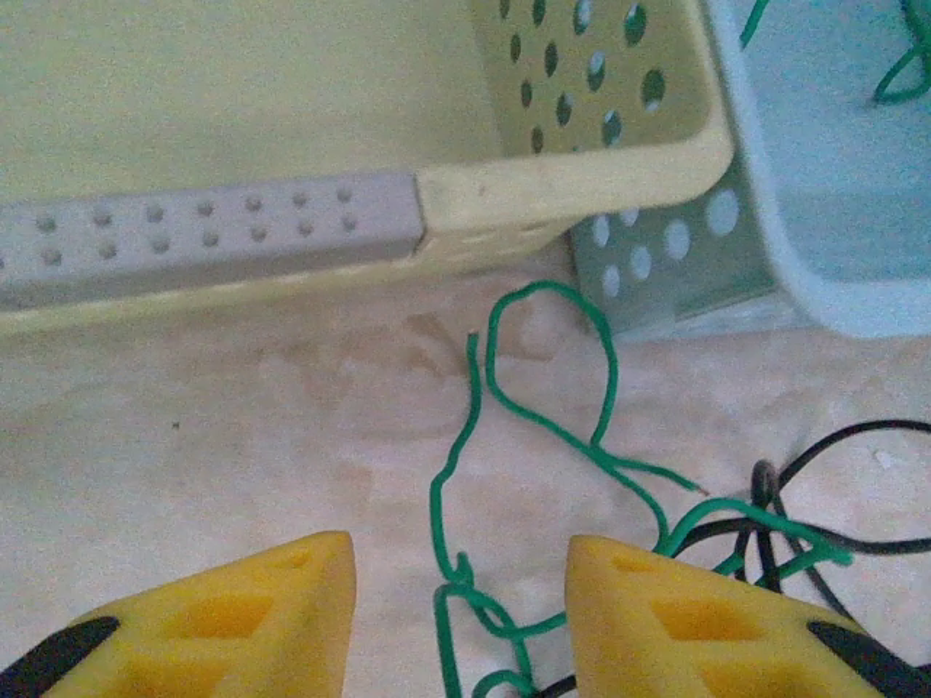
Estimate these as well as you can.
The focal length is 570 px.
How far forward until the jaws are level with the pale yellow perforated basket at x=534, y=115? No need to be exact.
0.11 m

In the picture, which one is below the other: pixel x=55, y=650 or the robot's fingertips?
pixel x=55, y=650

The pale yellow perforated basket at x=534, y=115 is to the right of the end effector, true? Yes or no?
yes

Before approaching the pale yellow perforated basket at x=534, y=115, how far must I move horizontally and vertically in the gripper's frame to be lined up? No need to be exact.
right 0.02 m, up 0.06 m

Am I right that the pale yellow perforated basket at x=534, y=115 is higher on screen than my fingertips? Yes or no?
yes

